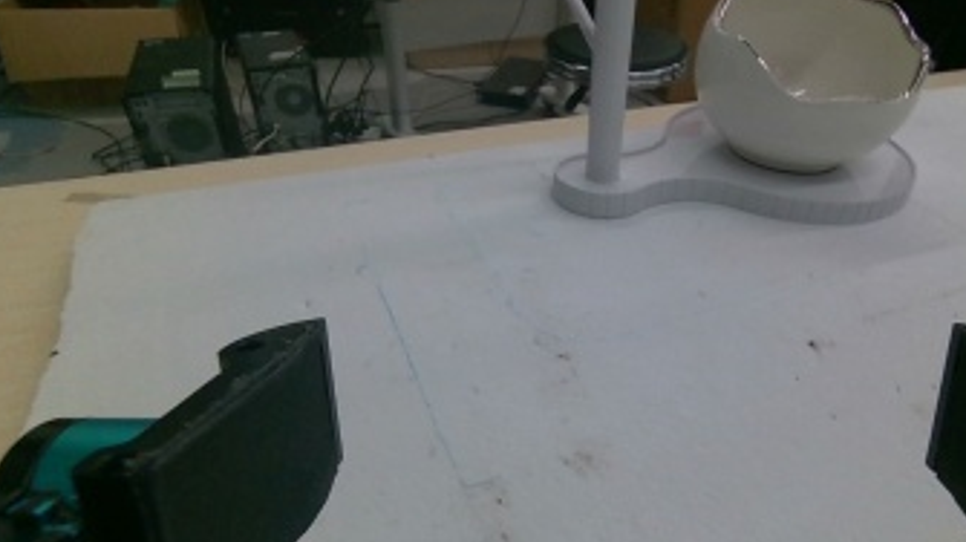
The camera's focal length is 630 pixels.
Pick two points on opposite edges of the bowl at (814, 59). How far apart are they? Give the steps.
Physical size: about 12.4 cm
Edge pixels: (711, 20), (898, 124)
Size in the image = sqrt((898 - 711)^2 + (124 - 20)^2) = 214 px
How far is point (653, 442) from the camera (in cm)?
23.4
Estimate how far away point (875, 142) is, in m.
0.370
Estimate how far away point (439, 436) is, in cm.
23.0
